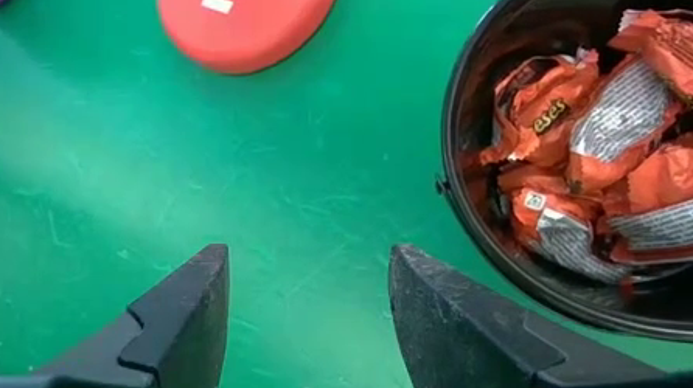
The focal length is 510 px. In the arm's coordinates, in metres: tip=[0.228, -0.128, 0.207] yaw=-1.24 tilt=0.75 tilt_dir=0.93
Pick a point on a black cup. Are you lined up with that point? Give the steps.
Black cup: at (620, 145)
Spot straight below the gripper: (462, 297)
Gap right in the picture ≈ 0.081 m
Gap up in the picture ≈ 0.066 m
Picture right, in the arm's axes = (cos(yaw), sin(yaw)) = (cos(-1.24), sin(-1.24)) = (0.325, -0.946)
Picture up, in the arm's axes = (-sin(yaw), cos(yaw)) = (0.946, 0.325)
Move = gap right * picture right + gap up * picture up = 0.081 * (0.325, -0.946) + 0.066 * (0.946, 0.325) = (0.089, -0.055) m
Target = tip + move = (0.228, -0.128) + (0.089, -0.055) = (0.317, -0.183) m
Distance to move = sqrt(0.089^2 + (-0.055)^2) = 0.105 m
Lined up (within 0.02 m)? 0.105 >= 0.02, so no
